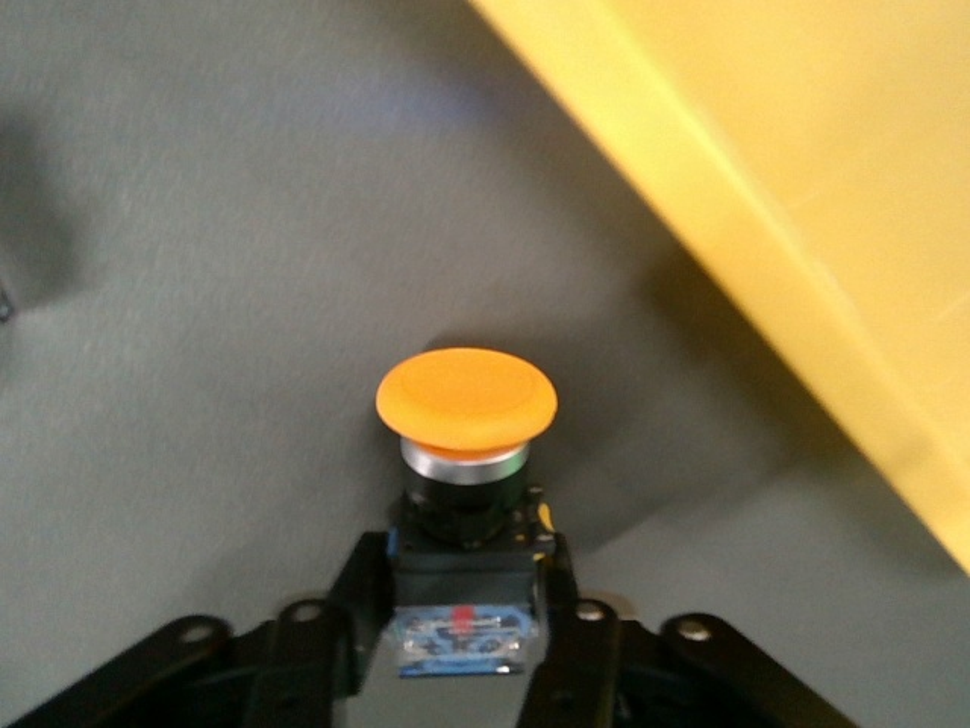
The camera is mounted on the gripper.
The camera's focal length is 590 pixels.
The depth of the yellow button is 0.124 meters.
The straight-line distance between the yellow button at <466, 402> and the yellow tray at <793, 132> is 0.095 meters.
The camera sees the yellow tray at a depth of 0.130 meters.
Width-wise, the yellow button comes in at 0.038 meters.
